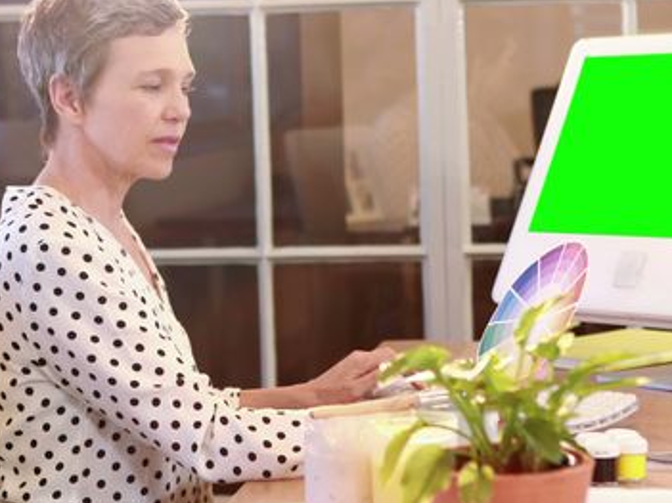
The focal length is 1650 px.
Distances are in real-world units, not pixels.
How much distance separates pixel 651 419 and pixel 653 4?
146 centimetres

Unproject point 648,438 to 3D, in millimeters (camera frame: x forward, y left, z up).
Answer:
(1836, -344, -207)

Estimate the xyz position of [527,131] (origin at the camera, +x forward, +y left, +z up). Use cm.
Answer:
(329, -38, 24)

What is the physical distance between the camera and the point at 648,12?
10.6 ft

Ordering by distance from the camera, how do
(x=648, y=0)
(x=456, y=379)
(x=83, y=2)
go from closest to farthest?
(x=456, y=379) → (x=83, y=2) → (x=648, y=0)

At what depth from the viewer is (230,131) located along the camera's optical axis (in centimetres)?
334

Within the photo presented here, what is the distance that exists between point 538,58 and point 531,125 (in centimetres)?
13

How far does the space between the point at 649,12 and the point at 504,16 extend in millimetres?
280

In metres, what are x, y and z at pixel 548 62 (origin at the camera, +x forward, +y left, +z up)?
(3.26, -0.42, 0.37)

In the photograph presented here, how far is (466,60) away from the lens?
328 cm

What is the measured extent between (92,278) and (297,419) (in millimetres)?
280

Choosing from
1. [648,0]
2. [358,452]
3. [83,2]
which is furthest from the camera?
[648,0]

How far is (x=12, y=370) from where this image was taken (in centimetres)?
194

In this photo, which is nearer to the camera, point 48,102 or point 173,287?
point 48,102

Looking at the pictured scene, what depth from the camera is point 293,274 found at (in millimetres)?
3371

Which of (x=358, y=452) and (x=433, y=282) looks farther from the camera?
(x=433, y=282)

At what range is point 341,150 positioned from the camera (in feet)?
10.9

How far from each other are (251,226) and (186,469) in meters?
1.37

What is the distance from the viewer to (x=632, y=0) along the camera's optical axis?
321 cm

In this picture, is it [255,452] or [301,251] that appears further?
[301,251]

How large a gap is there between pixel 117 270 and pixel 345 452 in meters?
0.47

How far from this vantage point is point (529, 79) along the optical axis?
3272mm

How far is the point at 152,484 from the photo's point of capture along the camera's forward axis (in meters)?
1.98
